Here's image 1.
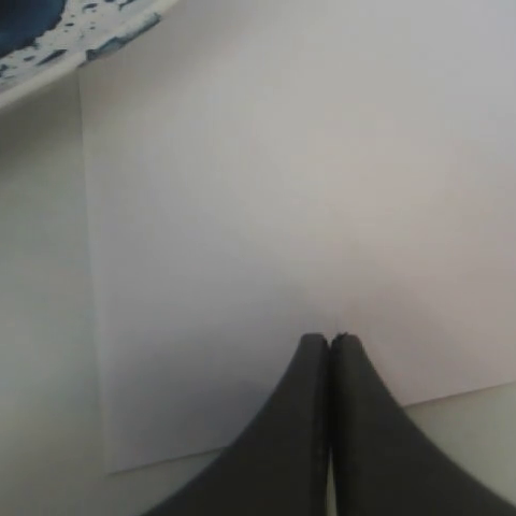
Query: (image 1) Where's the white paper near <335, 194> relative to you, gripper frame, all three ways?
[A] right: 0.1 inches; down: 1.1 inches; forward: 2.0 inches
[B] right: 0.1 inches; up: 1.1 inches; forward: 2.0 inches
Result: B
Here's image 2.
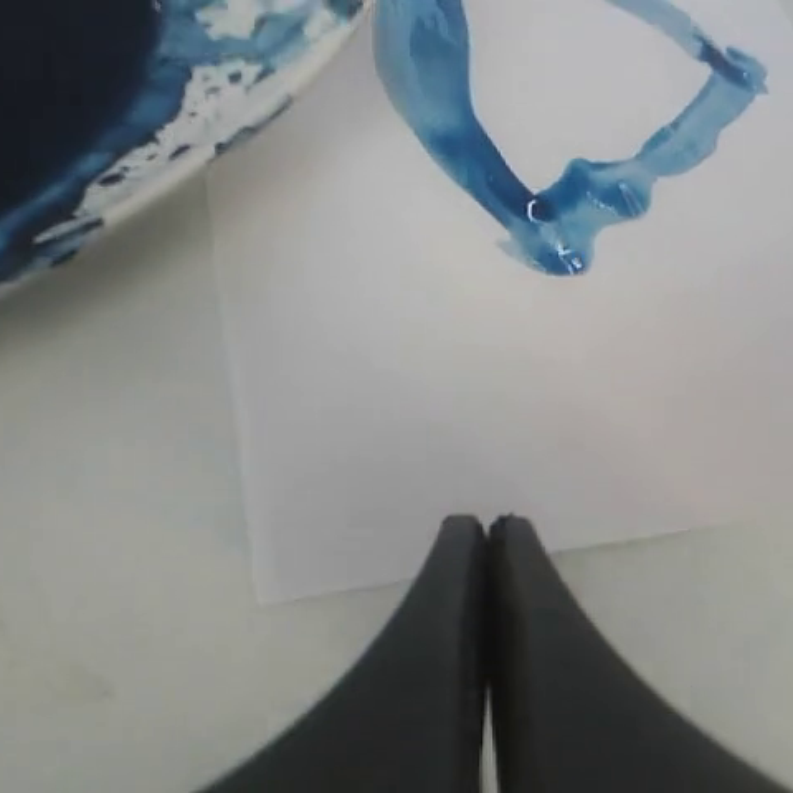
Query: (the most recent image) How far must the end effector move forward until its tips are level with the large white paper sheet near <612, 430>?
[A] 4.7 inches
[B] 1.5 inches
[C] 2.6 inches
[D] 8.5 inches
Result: C
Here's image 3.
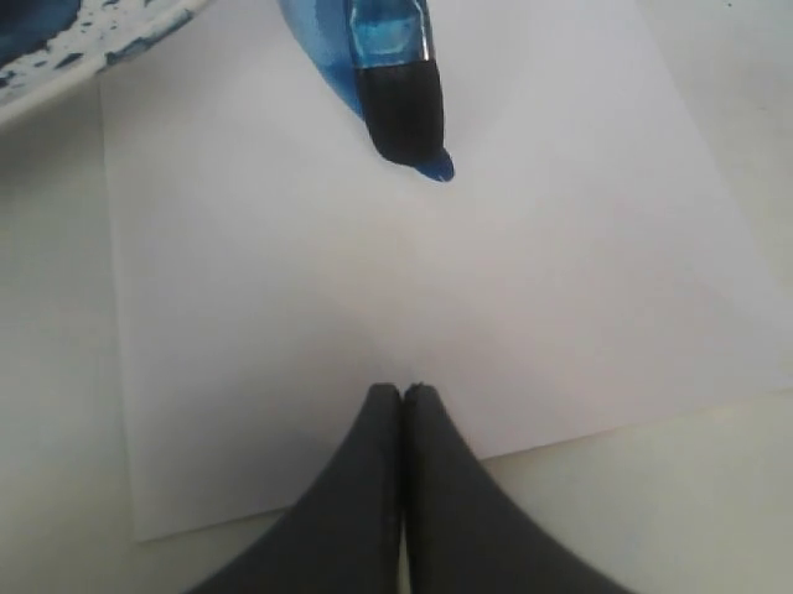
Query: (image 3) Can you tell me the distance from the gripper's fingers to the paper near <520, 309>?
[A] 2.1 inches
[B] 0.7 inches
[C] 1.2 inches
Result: A
